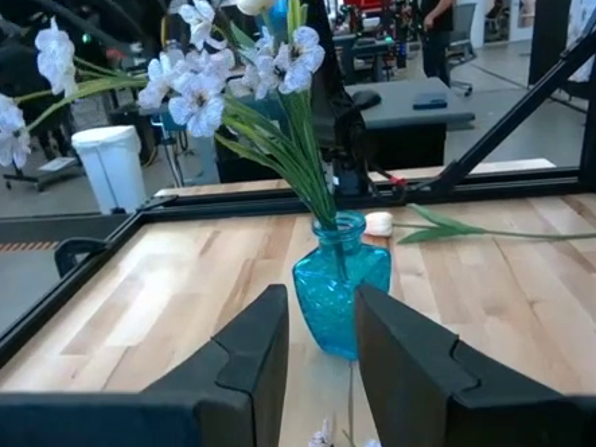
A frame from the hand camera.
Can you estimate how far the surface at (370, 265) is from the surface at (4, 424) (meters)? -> 0.348 m
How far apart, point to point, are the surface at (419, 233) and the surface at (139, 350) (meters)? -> 0.377 m
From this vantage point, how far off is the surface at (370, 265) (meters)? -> 0.372 m
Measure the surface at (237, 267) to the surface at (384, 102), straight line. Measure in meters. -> 0.720 m
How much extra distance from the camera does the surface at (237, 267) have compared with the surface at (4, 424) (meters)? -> 0.542 m
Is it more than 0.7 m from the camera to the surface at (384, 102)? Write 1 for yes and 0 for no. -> 1
